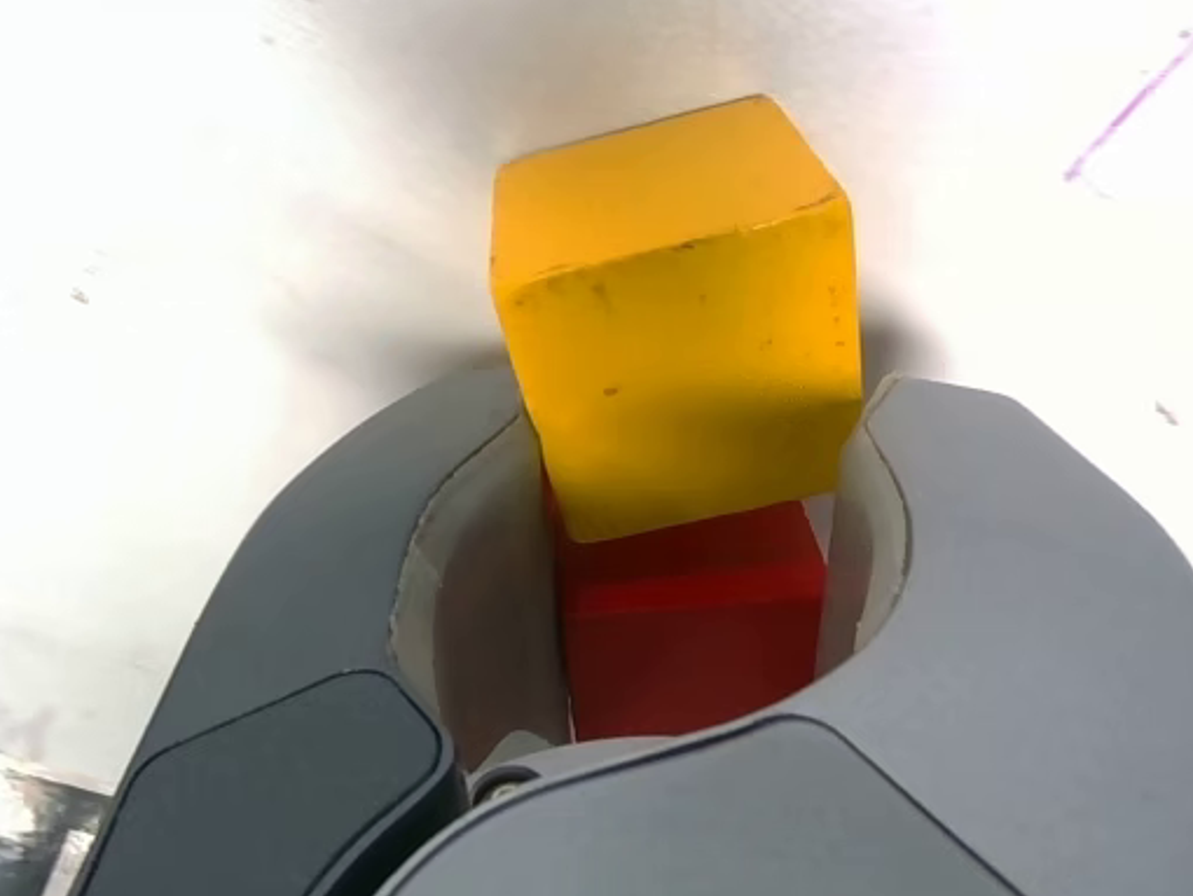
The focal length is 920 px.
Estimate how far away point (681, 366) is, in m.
0.102
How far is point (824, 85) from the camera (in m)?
0.126
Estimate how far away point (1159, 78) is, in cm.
12.6
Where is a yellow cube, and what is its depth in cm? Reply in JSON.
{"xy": [674, 293], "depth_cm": 9.7}
